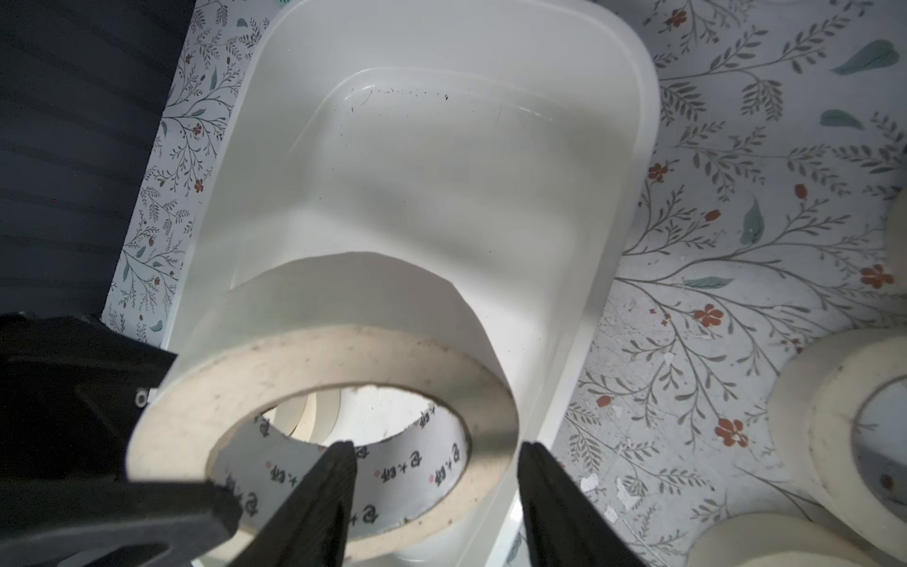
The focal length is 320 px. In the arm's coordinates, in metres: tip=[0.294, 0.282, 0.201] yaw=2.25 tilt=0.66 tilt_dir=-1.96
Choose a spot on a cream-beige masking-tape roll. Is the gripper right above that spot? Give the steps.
Cream-beige masking-tape roll: pixel (351, 320)
Going straight down, the gripper lands at: (459, 437)
Gap right in the picture ≈ -0.015 m
Gap up in the picture ≈ 0.038 m
Picture right, in the arm's axes = (cos(yaw), sin(yaw)) = (cos(2.25), sin(2.25)) = (-0.628, 0.778)
Picture up, in the arm's axes = (-sin(yaw), cos(yaw)) = (-0.778, -0.628)
Move = gap right · picture right + gap up · picture up = -0.015 · (-0.628, 0.778) + 0.038 · (-0.778, -0.628) = (-0.020, -0.036) m
New position = tip + move = (0.294, 0.282) + (-0.020, -0.036) = (0.274, 0.246) m
Distance to move = √((-0.020)² + (-0.036)²) = 0.041 m
Lined up (within 0.02 m)? 0.041 ≥ 0.02, so no
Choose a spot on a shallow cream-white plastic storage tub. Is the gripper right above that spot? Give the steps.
Shallow cream-white plastic storage tub: pixel (442, 133)
Going straight down, the gripper lands at: (459, 437)
Gap right in the picture ≈ -0.069 m
Gap up in the picture ≈ 0.204 m
Picture right, in the arm's axes = (cos(yaw), sin(yaw)) = (cos(2.25), sin(2.25)) = (-0.628, 0.778)
Picture up, in the arm's axes = (-sin(yaw), cos(yaw)) = (-0.778, -0.628)
Move = gap right · picture right + gap up · picture up = -0.069 · (-0.628, 0.778) + 0.204 · (-0.778, -0.628) = (-0.115, -0.182) m
New position = tip + move = (0.294, 0.282) + (-0.115, -0.182) = (0.179, 0.100) m
Distance to move = √((-0.115)² + (-0.182)²) = 0.215 m
Lined up (within 0.02 m)? 0.215 ≥ 0.02, so no
